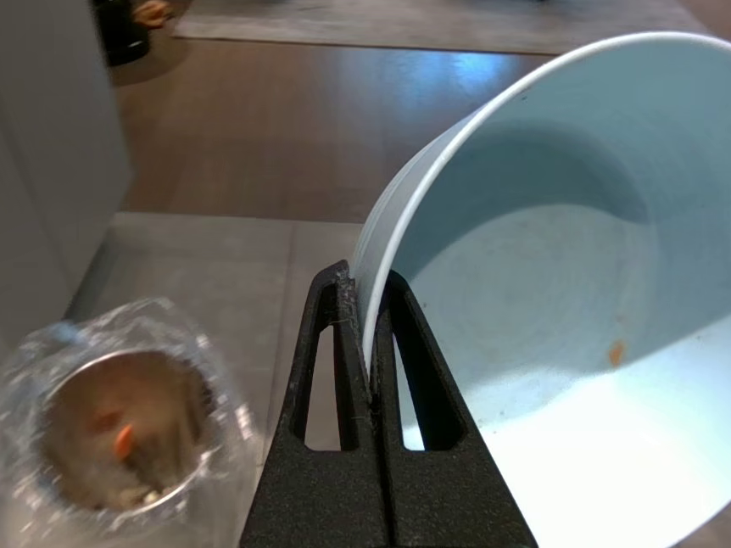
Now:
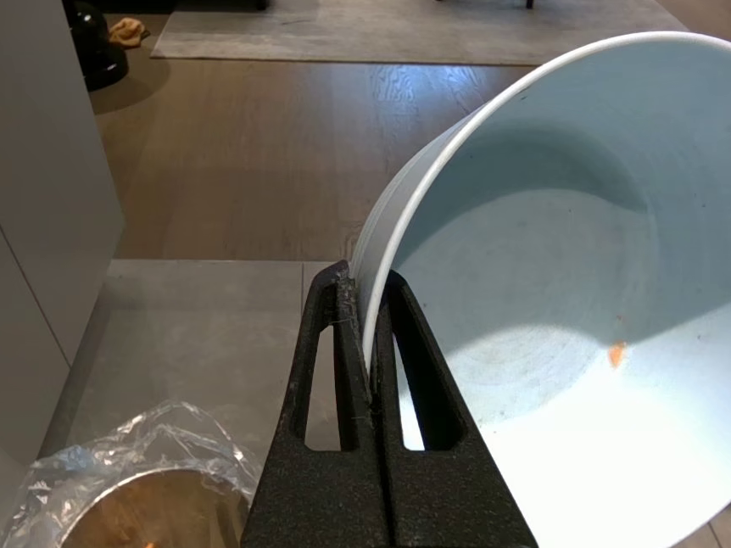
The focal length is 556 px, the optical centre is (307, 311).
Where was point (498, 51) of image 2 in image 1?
[506, 40]
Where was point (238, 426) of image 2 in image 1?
[225, 354]
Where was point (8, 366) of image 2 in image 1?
[18, 275]
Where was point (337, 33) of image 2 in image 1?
[352, 19]
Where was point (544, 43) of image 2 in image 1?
[554, 34]
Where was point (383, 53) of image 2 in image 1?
[394, 38]
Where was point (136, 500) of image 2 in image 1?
[115, 379]
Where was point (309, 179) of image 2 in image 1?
[311, 149]
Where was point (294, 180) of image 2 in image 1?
[297, 150]
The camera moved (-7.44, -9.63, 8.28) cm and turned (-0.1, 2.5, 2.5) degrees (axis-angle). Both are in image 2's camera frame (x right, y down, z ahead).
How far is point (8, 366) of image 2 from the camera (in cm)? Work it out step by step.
Match in image 1: (18, 275)
Lens distortion: small
With the camera's turn undone = (18, 275) rotated by (0.1, -2.5, -2.5) degrees = (-15, 287)
Parallax in y = 287 - 366 = -79 px
Pixels from centre = 287 - 311 = -24 px
Depth = (focal length · move down - pixels from centre · move ahead) / parallax = (556 · (-9.63) - (-24) · 8.28) / (-79) = (-5354.28 - (-198.72)) / (-79) = -5155.56 / (-79) = 65.3 cm
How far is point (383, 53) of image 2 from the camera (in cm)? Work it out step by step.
Match in image 1: (394, 38)
Lens distortion: small
With the camera's turn undone = (394, 38) rotated by (0.1, -2.5, -2.5) degrees = (357, 35)
Parallax in x = 357 - 383 = -26 px
Pixels from centre = 357 - 307 = 50 px
Depth = (focal length · move right - pixels from centre · move ahead) / parallax = (556 · (-7.44) - 50 · 8.28) / (-26) = (-4136.64 - 414) / (-26) = -4550.64 / (-26) = 175.0 cm
